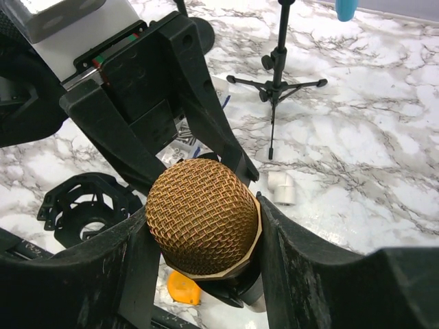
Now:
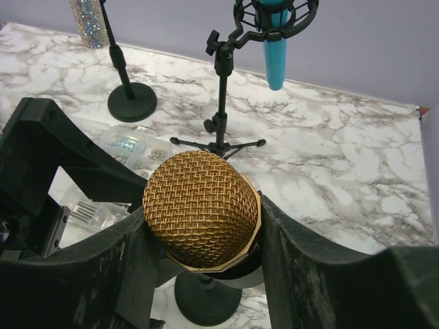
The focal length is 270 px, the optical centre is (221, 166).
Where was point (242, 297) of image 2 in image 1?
hidden
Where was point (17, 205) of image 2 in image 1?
moved
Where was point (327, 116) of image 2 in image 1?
[405, 52]
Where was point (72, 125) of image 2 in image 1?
moved
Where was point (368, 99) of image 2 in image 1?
out of view
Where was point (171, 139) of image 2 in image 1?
[228, 77]
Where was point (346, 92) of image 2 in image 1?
[435, 22]
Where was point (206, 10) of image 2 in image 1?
out of view
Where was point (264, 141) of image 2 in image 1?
[325, 81]
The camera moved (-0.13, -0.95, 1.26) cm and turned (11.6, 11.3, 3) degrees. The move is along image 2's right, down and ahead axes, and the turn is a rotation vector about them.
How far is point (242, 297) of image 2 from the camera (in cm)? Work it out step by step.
In image 1: hidden, so can't triangulate
Depth ≈ 43.5 cm
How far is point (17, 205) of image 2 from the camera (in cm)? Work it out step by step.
In image 1: it moved, so can't triangulate
Depth ≈ 16.0 cm
